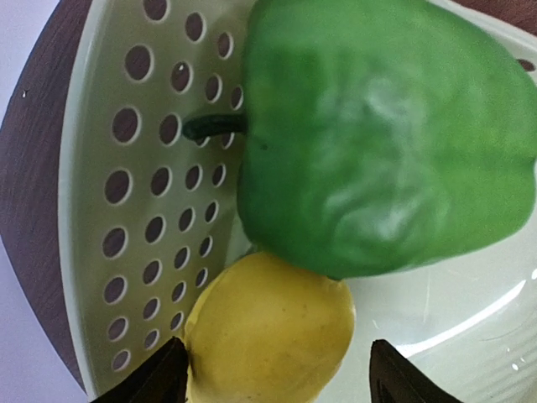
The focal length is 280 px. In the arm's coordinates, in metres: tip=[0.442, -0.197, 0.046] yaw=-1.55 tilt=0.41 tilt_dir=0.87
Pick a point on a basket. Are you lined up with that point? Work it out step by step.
Basket: pixel (149, 224)
Going straight down, the gripper lands at: (278, 356)
Gap right in the image ≈ -0.033 m
Gap up in the image ≈ 0.051 m
Image right, in the arm's axes = (cos(yaw), sin(yaw)) = (cos(-1.55), sin(-1.55)) = (0.021, -1.000)
Image up, in the arm's axes = (-sin(yaw), cos(yaw)) = (1.000, 0.021)
Move = gap right × image right + gap up × image up = -0.033 × (0.021, -1.000) + 0.051 × (1.000, 0.021) = (0.050, 0.034) m
Target = tip + move = (0.442, -0.197) + (0.050, 0.034) = (0.492, -0.163) m
Length of the move = √(0.050² + 0.034²) = 0.060 m
Lined up (within 0.02 m)? 0.060 ≥ 0.02, so no
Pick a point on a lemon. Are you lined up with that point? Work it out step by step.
Lemon: pixel (269, 327)
Going straight down, the gripper lands at: (278, 356)
Gap right in the image ≈ 0.001 m
Gap up in the image ≈ 0.022 m
Image right, in the arm's axes = (cos(yaw), sin(yaw)) = (cos(-1.55), sin(-1.55)) = (0.021, -1.000)
Image up, in the arm's axes = (-sin(yaw), cos(yaw)) = (1.000, 0.021)
Move = gap right × image right + gap up × image up = 0.001 × (0.021, -1.000) + 0.022 × (1.000, 0.021) = (0.022, -0.001) m
Target = tip + move = (0.442, -0.197) + (0.022, -0.001) = (0.464, -0.198) m
Length of the move = √(0.022² + (-0.001)²) = 0.022 m
Lined up (within 0.02 m)? 0.022 ≥ 0.02, so no
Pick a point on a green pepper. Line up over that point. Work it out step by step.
Green pepper: pixel (390, 154)
Going straight down, the gripper lands at: (278, 356)
Gap right in the image ≈ 0.029 m
Gap up in the image ≈ 0.069 m
Image right, in the arm's axes = (cos(yaw), sin(yaw)) = (cos(-1.55), sin(-1.55)) = (0.021, -1.000)
Image up, in the arm's axes = (-sin(yaw), cos(yaw)) = (1.000, 0.021)
Move = gap right × image right + gap up × image up = 0.029 × (0.021, -1.000) + 0.069 × (1.000, 0.021) = (0.070, -0.028) m
Target = tip + move = (0.442, -0.197) + (0.070, -0.028) = (0.512, -0.225) m
Length of the move = √(0.070² + (-0.028)²) = 0.075 m
Lined up to begin with (within 0.02 m)? 0.075 ≥ 0.02, so no
